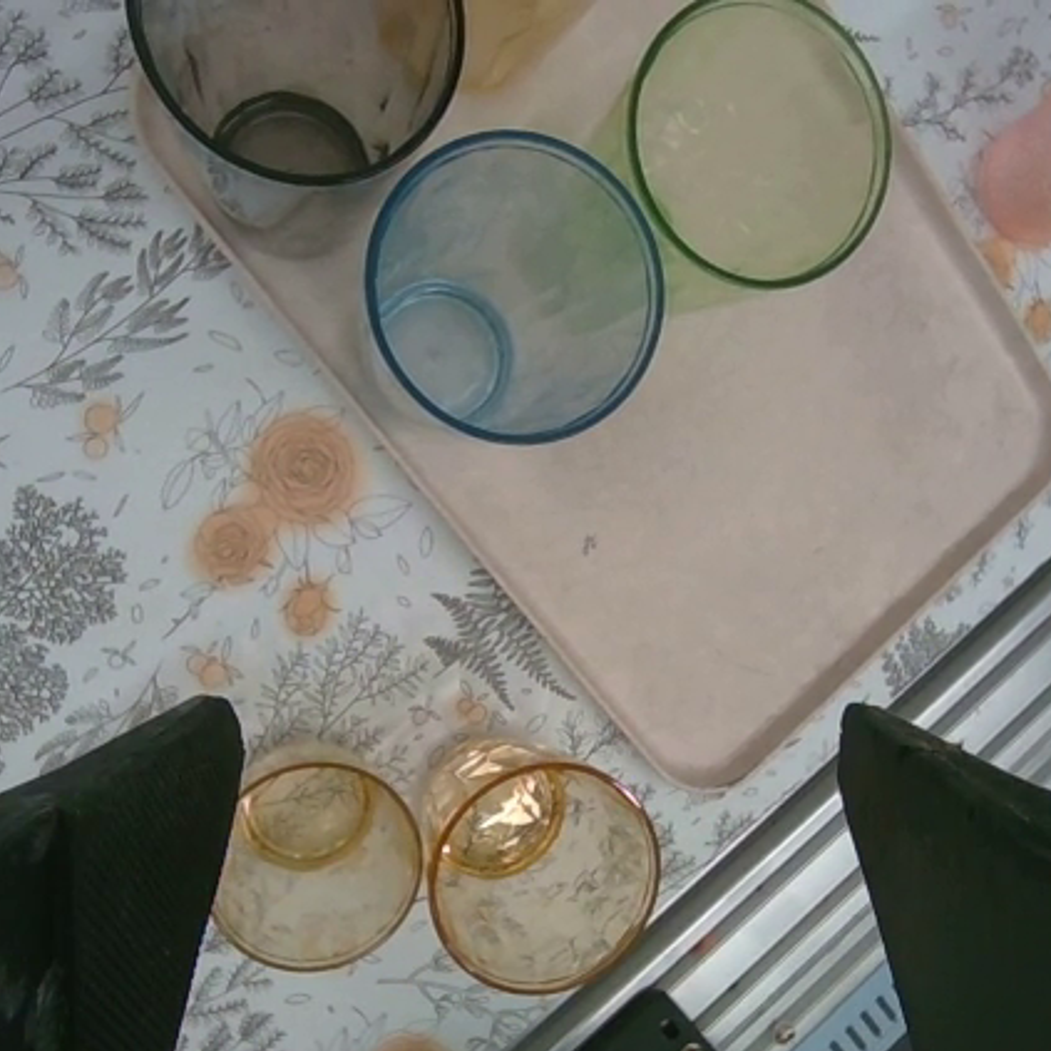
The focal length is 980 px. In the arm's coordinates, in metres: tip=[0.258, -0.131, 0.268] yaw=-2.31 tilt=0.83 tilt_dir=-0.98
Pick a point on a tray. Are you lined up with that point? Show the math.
Tray: at (826, 441)
Where the gripper would land if lowered vertically: (383, 599)
Offset right in the picture ≈ 0.202 m
Offset up in the picture ≈ 0.069 m
Picture right, in the arm's axes = (cos(yaw), sin(yaw)) = (cos(-2.31), sin(-2.31)) = (-0.674, -0.739)
Picture up, in the arm's axes = (-sin(yaw), cos(yaw)) = (0.739, -0.674)
Move = offset right × picture right + offset up × picture up = 0.202 × (-0.674, -0.739) + 0.069 × (0.739, -0.674) = (-0.085, -0.196) m
Goal = tip + move = (0.258, -0.131) + (-0.085, -0.196) = (0.173, -0.327) m
Distance to move = √((-0.085)² + (-0.196)²) = 0.214 m
Lined up (within 0.02 m)? 0.214 ≥ 0.02, so no
